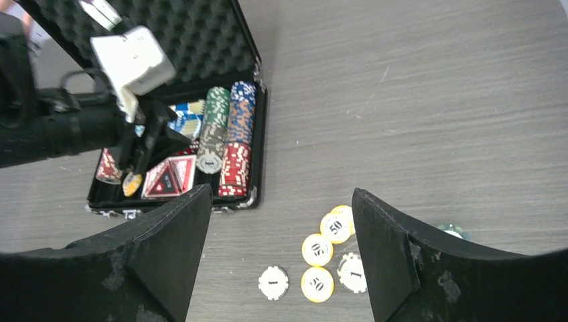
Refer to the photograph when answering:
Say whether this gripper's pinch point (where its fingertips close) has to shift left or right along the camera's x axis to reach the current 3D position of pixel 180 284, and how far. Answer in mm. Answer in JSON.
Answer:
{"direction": "left", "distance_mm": 37}

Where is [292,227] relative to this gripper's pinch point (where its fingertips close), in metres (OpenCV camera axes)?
(0.012, 0.070, 0.237)

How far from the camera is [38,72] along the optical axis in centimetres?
73.1

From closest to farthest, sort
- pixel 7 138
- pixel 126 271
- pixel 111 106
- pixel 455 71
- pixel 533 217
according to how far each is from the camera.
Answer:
pixel 126 271
pixel 7 138
pixel 111 106
pixel 533 217
pixel 455 71

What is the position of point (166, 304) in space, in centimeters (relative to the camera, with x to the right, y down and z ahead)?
(-4.0, 4.8, 9.7)

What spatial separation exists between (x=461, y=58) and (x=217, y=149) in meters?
0.373

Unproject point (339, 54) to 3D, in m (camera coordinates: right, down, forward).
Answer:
(0.087, -0.174, 0.470)

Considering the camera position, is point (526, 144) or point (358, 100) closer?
point (526, 144)

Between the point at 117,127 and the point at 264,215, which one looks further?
the point at 264,215

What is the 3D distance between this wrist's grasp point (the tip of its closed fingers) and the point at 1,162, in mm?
236

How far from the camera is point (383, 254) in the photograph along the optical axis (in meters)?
0.103

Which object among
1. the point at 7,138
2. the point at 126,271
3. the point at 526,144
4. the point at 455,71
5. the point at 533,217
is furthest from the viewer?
the point at 455,71

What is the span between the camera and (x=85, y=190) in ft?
1.727

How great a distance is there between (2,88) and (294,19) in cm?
44.6

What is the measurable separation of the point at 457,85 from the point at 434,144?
0.094 metres

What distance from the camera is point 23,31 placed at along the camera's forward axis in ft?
0.649

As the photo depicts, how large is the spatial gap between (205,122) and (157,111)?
155 mm

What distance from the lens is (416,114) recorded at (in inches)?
15.52

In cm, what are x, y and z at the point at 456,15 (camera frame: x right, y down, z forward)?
(25.9, -22.1, 43.4)

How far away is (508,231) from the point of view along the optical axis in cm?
31.3

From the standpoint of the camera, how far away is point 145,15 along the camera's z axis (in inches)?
15.96

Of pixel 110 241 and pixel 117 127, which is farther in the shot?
pixel 117 127

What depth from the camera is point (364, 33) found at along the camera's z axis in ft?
1.546

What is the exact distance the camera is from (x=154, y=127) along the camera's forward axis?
29.0 cm

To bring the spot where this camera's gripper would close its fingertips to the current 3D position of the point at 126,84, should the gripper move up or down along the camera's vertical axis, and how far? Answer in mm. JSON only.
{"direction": "up", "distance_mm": 79}

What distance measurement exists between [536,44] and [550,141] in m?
0.142

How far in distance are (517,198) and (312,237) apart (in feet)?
0.781
